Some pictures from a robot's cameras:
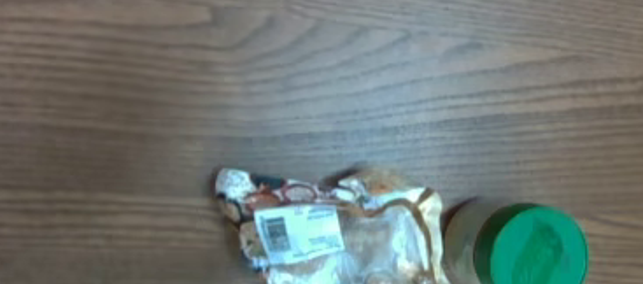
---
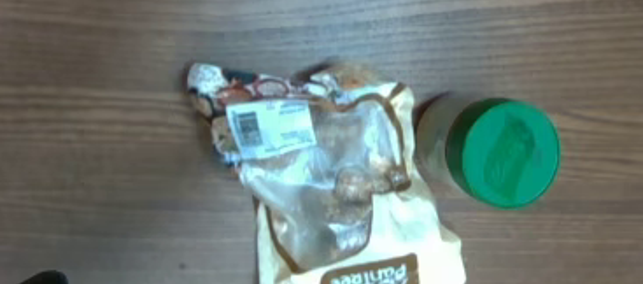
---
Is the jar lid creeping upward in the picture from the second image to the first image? no
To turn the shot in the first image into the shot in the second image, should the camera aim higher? no
